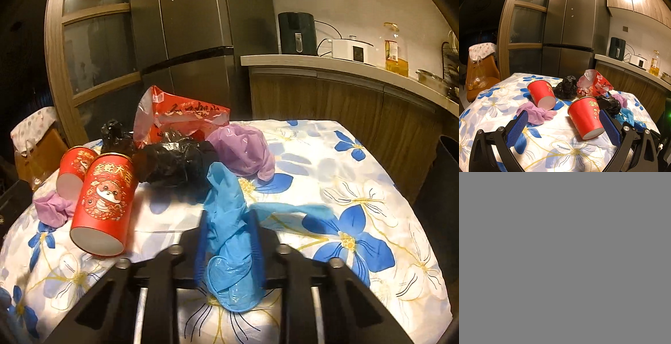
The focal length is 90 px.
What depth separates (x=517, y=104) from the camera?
0.227 metres

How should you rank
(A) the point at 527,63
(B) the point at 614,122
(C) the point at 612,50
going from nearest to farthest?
1. (B) the point at 614,122
2. (C) the point at 612,50
3. (A) the point at 527,63

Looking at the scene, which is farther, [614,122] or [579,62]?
[579,62]

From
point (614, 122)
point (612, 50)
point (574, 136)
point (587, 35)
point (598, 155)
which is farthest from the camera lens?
point (612, 50)

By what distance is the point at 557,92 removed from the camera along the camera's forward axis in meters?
0.292

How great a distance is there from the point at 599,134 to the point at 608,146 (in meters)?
0.041

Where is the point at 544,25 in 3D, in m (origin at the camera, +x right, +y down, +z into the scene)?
(-0.292, -0.878, 1.038)

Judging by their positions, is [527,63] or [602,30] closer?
[602,30]

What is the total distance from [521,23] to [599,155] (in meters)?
1.299

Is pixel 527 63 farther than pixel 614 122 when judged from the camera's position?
Yes

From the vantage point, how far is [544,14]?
95.7 centimetres

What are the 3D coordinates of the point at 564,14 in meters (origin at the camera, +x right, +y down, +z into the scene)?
(-0.002, -0.813, 0.755)

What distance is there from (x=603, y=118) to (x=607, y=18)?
1.394m

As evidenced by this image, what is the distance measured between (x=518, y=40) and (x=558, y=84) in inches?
38.86

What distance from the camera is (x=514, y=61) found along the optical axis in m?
0.937

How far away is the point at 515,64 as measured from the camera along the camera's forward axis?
3.197 ft

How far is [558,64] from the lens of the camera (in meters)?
1.020

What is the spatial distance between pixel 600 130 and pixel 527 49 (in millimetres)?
1193

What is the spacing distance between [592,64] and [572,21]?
0.512m

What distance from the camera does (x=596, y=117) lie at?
15.8cm

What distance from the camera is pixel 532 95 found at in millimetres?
233

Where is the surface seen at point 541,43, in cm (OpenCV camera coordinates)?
(-35.3, -64.2, 117.0)

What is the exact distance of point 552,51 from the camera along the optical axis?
3.358ft
